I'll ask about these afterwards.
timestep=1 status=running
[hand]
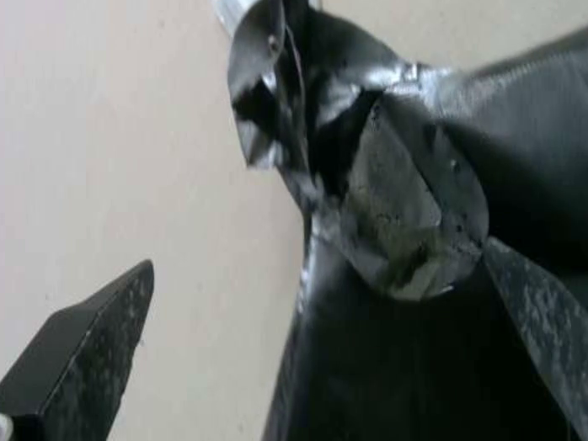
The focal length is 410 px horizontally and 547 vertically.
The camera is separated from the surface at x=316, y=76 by fourteen centimetres.
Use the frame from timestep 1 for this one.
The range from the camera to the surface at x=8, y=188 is thirty-six centimetres.
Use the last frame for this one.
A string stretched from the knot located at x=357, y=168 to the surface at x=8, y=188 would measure thirty-six centimetres.
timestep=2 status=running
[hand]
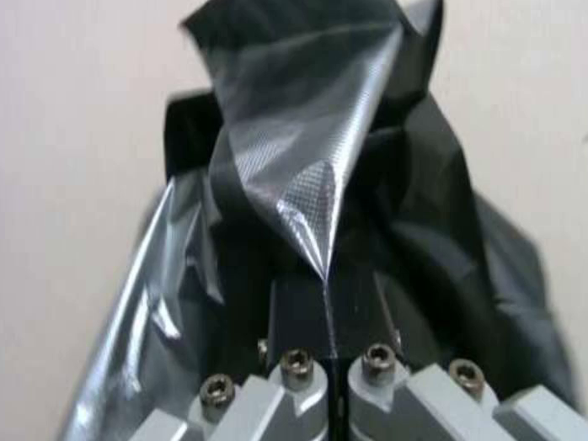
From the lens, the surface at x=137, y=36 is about forty-two centimetres away.
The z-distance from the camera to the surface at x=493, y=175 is twenty-eight centimetres.
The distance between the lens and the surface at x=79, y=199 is forty-five centimetres.
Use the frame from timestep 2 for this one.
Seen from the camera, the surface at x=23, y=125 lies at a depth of fifty centimetres.
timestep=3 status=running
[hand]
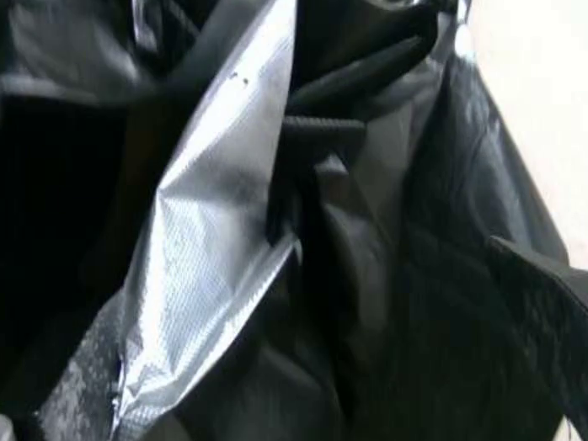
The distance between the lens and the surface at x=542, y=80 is twenty-eight centimetres.
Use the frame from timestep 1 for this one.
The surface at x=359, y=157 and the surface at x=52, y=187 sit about twenty-eight centimetres from each other.
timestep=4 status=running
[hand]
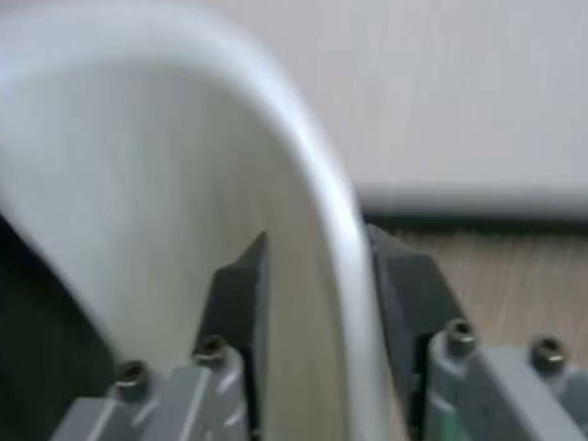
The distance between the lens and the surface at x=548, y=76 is thirty-six centimetres.
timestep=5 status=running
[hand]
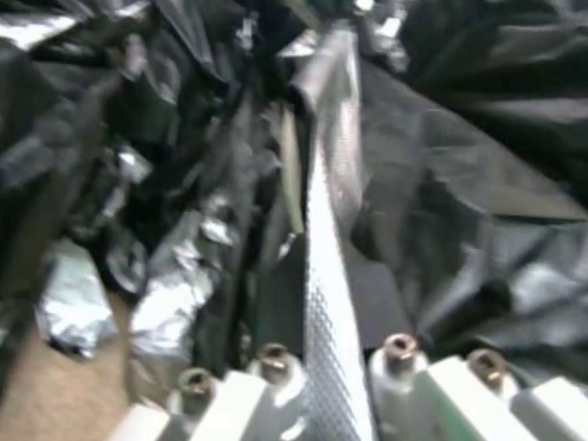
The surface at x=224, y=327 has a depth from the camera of forty-seven centimetres.
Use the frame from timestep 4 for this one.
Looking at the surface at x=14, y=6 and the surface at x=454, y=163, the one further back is the surface at x=454, y=163.
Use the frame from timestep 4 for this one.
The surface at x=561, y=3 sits thirty-three centimetres from the camera.
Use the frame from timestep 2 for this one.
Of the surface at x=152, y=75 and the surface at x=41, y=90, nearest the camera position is the surface at x=152, y=75.
